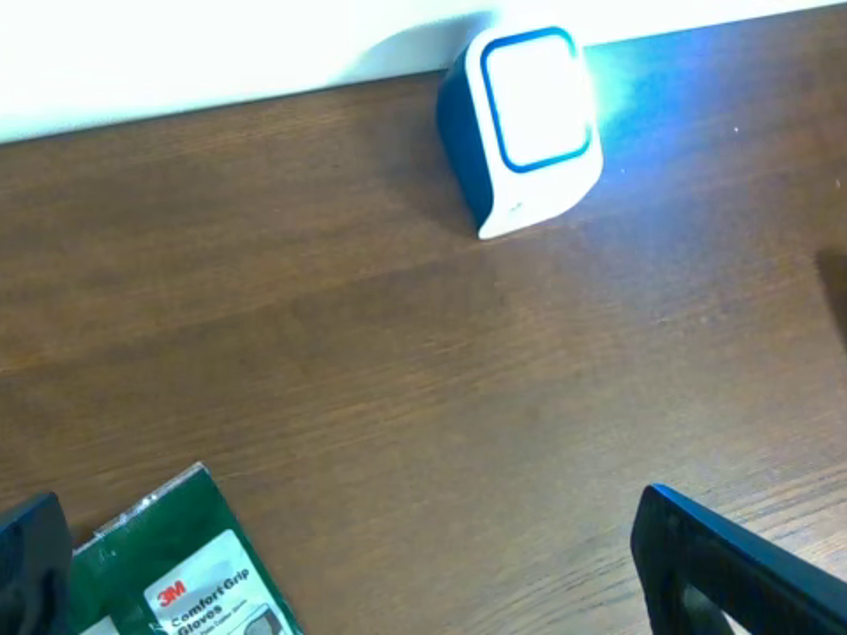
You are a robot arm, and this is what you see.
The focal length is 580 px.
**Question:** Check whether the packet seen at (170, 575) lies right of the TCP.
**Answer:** no

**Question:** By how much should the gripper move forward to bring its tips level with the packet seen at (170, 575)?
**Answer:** 6 in forward.

